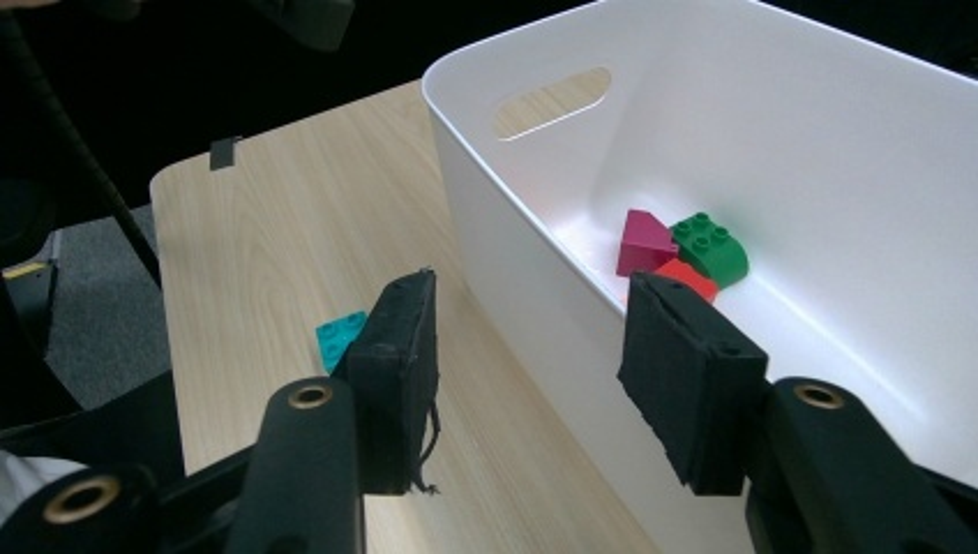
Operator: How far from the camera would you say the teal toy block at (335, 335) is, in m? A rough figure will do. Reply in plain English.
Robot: About 0.30 metres.
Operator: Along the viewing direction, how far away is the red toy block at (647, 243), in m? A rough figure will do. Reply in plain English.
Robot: It's about 0.30 metres away.
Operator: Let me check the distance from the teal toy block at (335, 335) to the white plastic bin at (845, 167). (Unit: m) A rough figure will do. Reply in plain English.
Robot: About 0.29 metres.
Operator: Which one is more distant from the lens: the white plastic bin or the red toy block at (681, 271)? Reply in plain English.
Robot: That would be the red toy block.
